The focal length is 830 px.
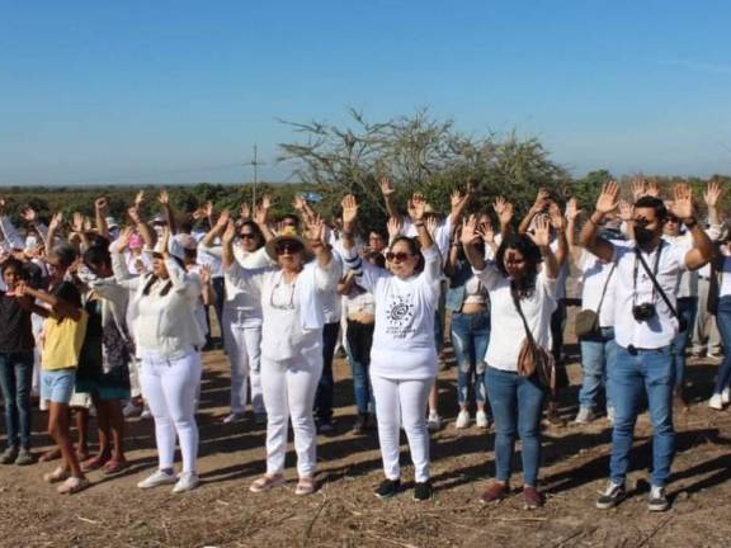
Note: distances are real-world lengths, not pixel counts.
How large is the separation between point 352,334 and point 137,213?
84.7 inches

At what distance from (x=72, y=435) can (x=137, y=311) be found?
2.41 meters

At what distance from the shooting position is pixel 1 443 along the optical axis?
25.4 ft

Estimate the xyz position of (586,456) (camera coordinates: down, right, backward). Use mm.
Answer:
(1497, 1819, -6694)

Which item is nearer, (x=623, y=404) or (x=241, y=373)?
(x=623, y=404)

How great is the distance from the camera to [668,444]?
532 cm

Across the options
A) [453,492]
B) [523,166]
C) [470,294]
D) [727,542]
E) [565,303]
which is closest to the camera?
[727,542]

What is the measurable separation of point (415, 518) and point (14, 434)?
144 inches

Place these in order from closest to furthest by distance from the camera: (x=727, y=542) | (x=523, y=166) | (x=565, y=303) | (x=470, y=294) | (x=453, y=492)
(x=727, y=542), (x=453, y=492), (x=470, y=294), (x=565, y=303), (x=523, y=166)

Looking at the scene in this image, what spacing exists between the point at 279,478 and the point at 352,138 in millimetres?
12624

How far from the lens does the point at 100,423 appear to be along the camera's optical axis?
6856 millimetres

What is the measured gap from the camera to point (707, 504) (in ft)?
18.1

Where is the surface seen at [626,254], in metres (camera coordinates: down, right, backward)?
(-0.13, 1.73, -5.38)

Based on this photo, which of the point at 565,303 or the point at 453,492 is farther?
the point at 565,303

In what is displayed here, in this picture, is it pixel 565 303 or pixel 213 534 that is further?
pixel 565 303

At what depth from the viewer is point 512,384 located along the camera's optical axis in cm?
540

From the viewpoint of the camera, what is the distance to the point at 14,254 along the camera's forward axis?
7928mm

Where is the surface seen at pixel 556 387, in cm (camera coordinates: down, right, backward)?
(118, 198, -846)

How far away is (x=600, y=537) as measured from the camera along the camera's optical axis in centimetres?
510

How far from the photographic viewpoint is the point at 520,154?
17.9 metres

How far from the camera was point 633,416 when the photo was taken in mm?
5401

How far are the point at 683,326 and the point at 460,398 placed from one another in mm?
2622

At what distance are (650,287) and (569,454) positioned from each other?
6.75 feet
